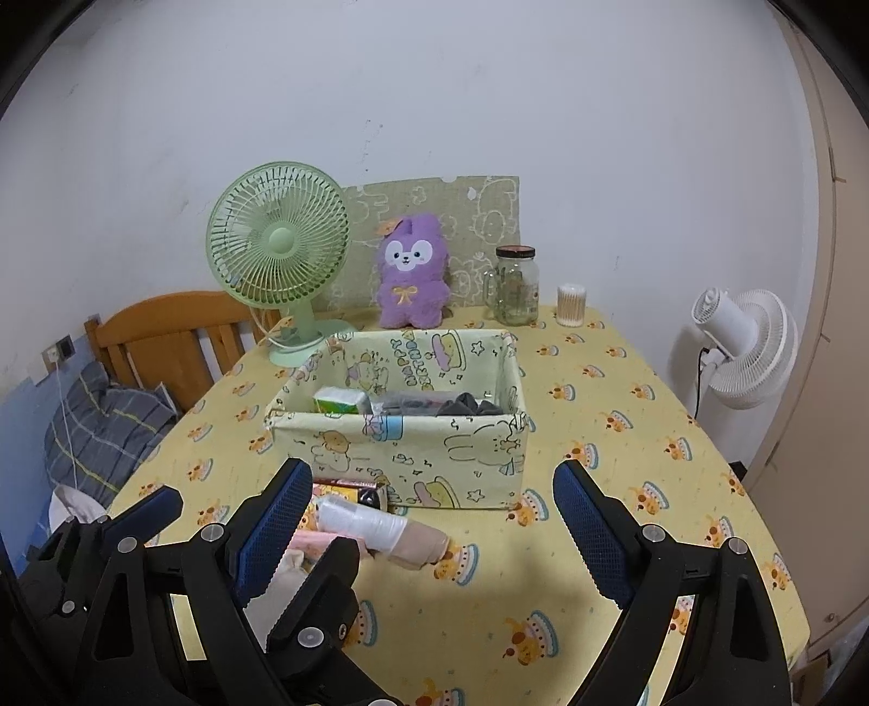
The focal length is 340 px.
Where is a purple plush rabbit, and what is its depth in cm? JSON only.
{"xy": [411, 256], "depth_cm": 58.5}
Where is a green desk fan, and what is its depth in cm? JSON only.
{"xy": [278, 229], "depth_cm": 37.8}
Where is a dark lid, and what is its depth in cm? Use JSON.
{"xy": [505, 251], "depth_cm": 54.5}
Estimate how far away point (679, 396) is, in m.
0.773
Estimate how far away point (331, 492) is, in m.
0.230
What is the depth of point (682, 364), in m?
0.730
